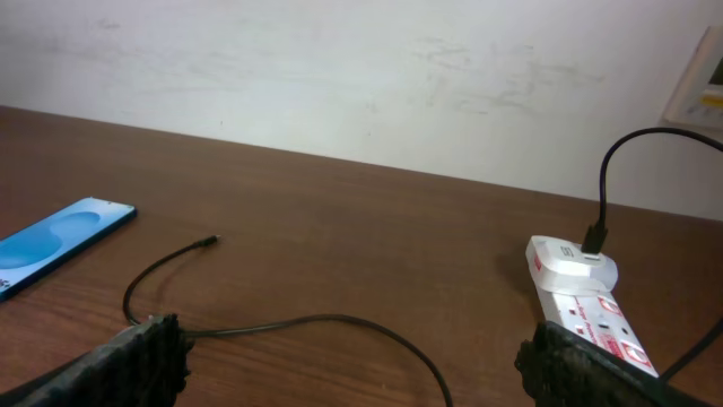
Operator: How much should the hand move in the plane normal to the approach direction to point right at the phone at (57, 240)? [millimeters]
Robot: It's 306 mm left and 116 mm down in the gripper's frame.
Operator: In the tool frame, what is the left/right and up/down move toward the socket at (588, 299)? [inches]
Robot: You'd move 8.2 in right and 5.8 in down.
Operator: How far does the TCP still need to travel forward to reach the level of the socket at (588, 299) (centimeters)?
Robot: Close to 19.6 cm.
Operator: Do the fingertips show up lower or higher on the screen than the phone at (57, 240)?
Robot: The fingertips are lower in the image.
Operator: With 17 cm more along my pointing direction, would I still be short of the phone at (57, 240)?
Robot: Yes
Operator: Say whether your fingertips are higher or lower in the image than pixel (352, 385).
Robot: In the image, the fingertips appear higher than pixel (352, 385).
